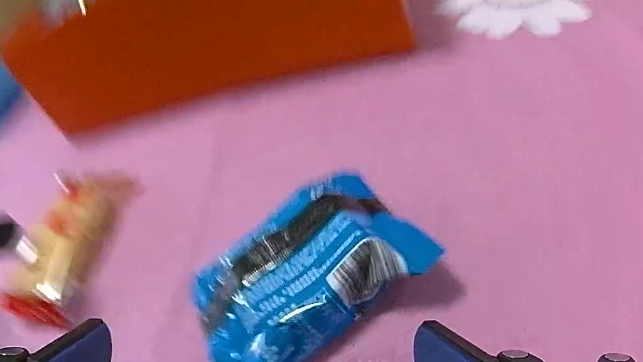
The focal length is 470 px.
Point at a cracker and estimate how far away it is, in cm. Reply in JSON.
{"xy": [66, 248], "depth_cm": 24.5}
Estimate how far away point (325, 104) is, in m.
0.26
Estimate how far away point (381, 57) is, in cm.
26.8
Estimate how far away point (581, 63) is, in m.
0.20
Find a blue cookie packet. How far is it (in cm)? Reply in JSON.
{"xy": [307, 279], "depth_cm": 16.0}
